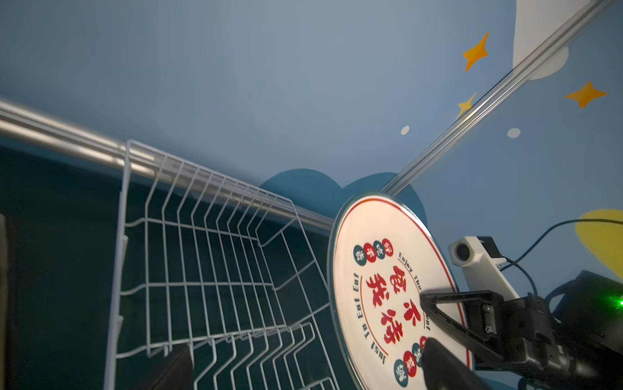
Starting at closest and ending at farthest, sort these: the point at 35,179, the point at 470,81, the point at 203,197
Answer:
the point at 35,179, the point at 203,197, the point at 470,81

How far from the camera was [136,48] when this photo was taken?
312 mm

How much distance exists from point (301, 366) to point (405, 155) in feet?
1.97

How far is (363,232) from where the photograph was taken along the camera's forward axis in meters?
0.22

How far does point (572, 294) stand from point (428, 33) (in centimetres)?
44.6

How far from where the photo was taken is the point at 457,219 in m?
0.66

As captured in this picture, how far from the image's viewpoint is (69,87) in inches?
12.07

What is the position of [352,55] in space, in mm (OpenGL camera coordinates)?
(71, 227, -436)

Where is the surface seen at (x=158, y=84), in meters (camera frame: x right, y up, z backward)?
(-0.225, 0.149, -0.347)

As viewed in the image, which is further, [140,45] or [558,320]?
[140,45]

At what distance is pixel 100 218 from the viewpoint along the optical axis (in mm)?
325

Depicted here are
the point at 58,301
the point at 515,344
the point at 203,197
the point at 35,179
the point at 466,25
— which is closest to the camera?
the point at 515,344

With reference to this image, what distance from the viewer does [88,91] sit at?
12.49 inches

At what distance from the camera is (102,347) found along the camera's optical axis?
236mm

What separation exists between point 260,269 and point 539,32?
0.83 metres

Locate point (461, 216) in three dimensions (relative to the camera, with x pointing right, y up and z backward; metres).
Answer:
(0.422, -0.061, -0.662)

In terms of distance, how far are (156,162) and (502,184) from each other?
792 millimetres

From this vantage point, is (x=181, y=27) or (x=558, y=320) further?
(x=181, y=27)

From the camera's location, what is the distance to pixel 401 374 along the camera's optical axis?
0.18m

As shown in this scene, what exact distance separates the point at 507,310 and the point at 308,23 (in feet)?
1.41

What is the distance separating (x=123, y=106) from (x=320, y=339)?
0.52 m

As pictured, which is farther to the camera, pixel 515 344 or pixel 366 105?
pixel 366 105

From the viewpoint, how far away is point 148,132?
0.38 metres
